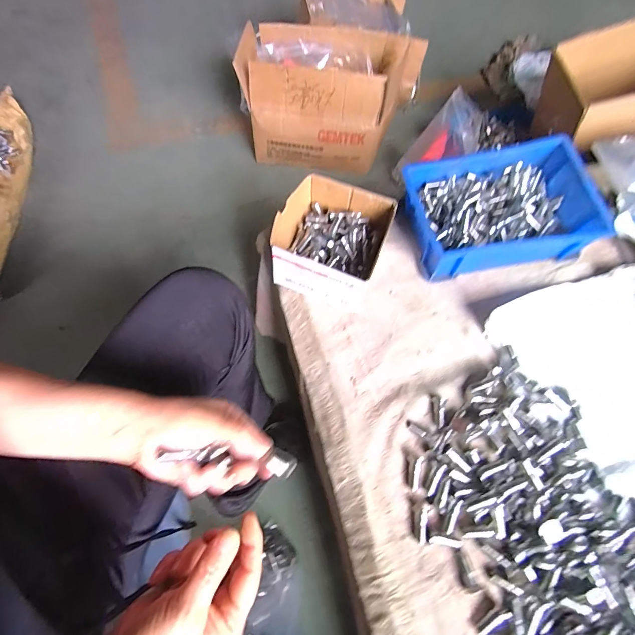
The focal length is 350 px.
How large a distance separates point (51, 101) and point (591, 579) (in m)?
1.741

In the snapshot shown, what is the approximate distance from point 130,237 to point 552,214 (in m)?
0.958

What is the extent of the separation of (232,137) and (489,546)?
1.192 meters

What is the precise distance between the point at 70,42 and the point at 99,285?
1.213 metres

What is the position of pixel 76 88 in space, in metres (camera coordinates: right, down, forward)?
(-0.858, -0.813, 1.247)

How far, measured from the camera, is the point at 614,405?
46.4cm

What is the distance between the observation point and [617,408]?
462 mm

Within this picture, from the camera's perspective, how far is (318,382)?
1.497 ft

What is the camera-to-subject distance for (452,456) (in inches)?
16.05

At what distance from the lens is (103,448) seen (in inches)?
11.24

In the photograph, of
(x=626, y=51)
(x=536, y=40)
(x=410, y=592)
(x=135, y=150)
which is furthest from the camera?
(x=536, y=40)

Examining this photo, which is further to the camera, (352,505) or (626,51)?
(626,51)

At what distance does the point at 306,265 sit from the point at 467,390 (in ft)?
0.849

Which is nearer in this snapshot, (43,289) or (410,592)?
(410,592)

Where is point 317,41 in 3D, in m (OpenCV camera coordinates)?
(-0.001, -0.751, 0.956)

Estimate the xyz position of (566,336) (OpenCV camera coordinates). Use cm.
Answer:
(35.3, 2.7, 49.8)

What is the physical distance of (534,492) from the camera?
39.6 centimetres

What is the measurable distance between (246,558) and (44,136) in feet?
4.463

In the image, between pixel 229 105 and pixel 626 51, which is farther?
pixel 229 105

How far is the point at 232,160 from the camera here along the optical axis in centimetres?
109.8

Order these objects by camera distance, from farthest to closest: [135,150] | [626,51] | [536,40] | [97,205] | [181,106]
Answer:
1. [536,40]
2. [181,106]
3. [135,150]
4. [97,205]
5. [626,51]

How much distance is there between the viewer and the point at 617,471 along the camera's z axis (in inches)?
16.43

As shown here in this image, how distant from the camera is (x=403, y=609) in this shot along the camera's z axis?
0.348 m
